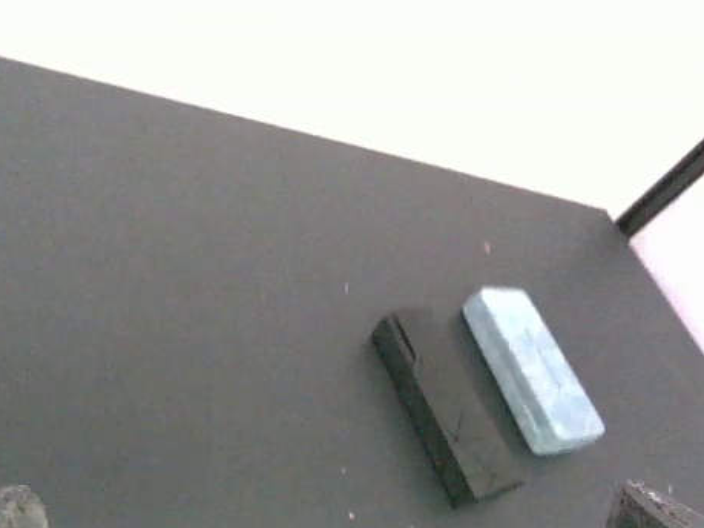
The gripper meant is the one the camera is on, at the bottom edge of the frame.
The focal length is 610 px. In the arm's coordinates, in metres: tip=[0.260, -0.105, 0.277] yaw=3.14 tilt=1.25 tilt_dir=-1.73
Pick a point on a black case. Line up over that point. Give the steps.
Black case: pixel (463, 441)
Where the gripper would land: below the picture
Offset right in the picture: about 0.218 m
Offset up in the picture: about 0.206 m
Picture right, in the arm's axes = (cos(yaw), sin(yaw)) = (cos(3.14), sin(3.14)) = (-1.000, 0.002)
Picture up, in the arm's axes = (-sin(yaw), cos(yaw)) = (-0.002, -1.000)
Move = offset right * picture right + offset up * picture up = 0.218 * (-1.000, 0.002) + 0.206 * (-0.002, -1.000) = (-0.218, -0.206) m
Goal = tip + move = (0.260, -0.105) + (-0.218, -0.206) = (0.042, -0.311) m
Distance to move = sqrt((-0.218)^2 + (-0.206)^2) = 0.300 m
Lined up before the move (within 0.02 m)? 0.300 >= 0.02, so no
